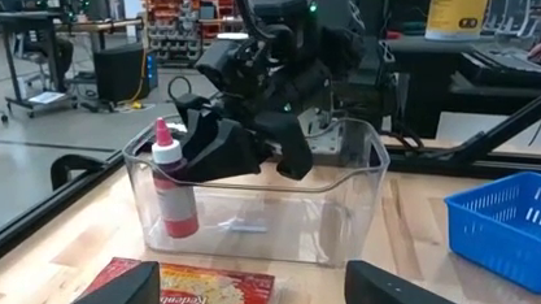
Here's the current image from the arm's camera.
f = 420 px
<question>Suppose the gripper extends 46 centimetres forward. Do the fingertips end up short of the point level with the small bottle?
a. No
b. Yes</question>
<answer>a. No</answer>
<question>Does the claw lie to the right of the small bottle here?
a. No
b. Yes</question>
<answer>b. Yes</answer>
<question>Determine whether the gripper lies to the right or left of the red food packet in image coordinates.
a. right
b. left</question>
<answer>a. right</answer>
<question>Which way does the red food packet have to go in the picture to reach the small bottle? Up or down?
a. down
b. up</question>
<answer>b. up</answer>
